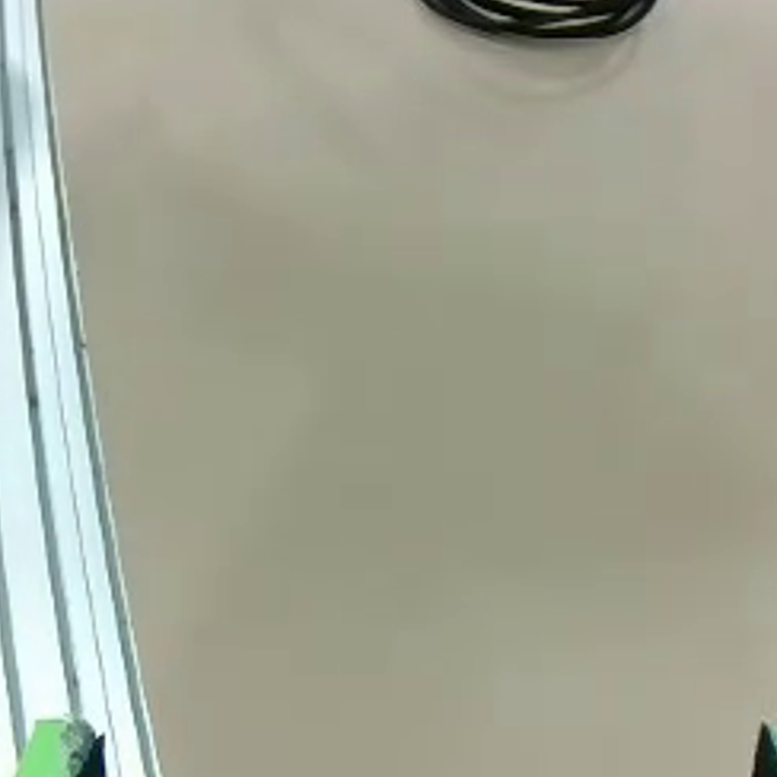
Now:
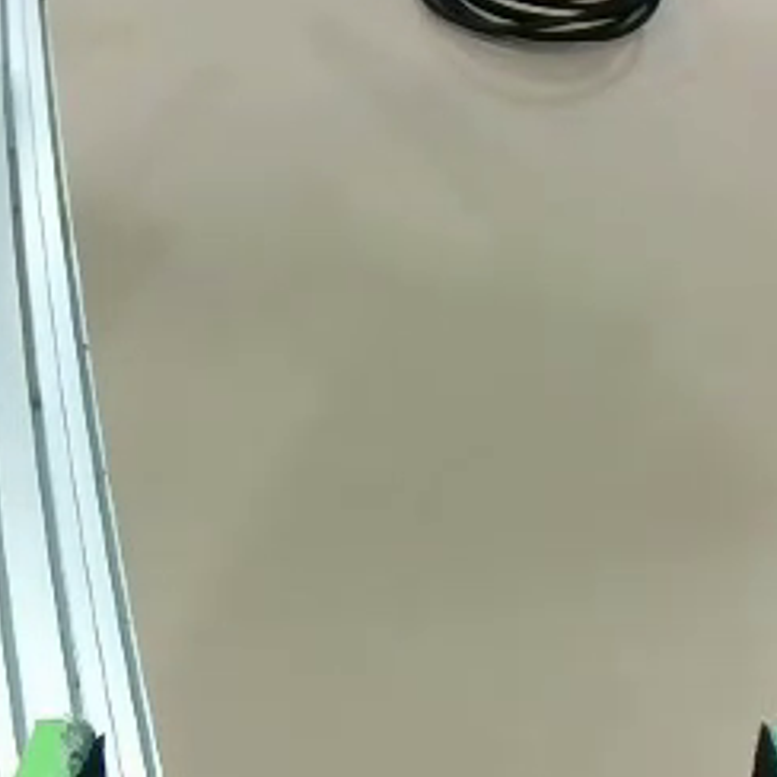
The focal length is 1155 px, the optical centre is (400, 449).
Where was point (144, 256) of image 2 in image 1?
[142, 253]
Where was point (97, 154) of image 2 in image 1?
[94, 151]
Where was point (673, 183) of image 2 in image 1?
[671, 178]
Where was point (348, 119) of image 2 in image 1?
[346, 115]
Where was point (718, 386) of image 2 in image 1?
[716, 382]
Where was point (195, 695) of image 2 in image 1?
[193, 693]
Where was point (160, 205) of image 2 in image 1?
[158, 202]
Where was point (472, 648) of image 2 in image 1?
[471, 645]
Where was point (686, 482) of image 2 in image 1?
[684, 478]
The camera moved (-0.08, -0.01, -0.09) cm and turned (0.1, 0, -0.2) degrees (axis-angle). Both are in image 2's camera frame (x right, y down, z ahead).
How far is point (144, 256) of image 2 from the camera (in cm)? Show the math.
Same point in image 1: (142, 253)
Lens distortion: small
Without the rotation = (142, 253) rotated by (-0.1, 0, 0.2) degrees = (143, 254)
Parallax in y = 254 − 256 = -2 px, too small to triangulate
Depth by eye ≈ 49.3 cm
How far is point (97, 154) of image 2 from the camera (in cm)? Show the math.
Same point in image 1: (94, 151)
Lens distortion: too large to triangulate
Depth by eye ≈ 52.3 cm
